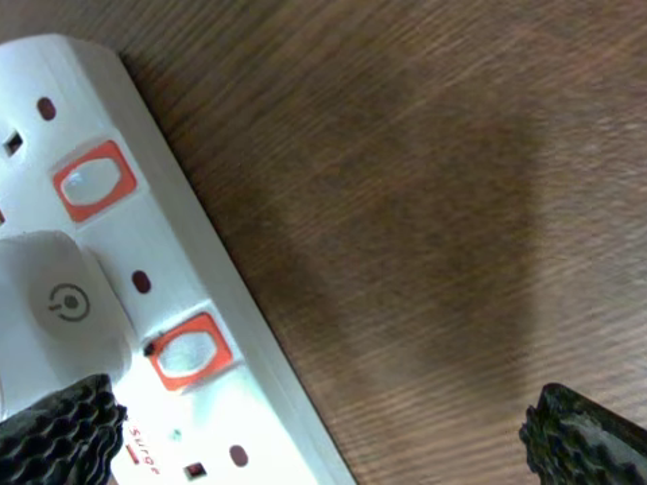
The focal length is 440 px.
Relative to the camera, the point at (157, 372) sits at a depth of 0.120m.
The distance between the lens and the point at (170, 33) is 0.132m.
The camera sees the point at (422, 302) at a depth of 0.118m.
The point at (219, 214) has a depth from the camera of 0.136m.
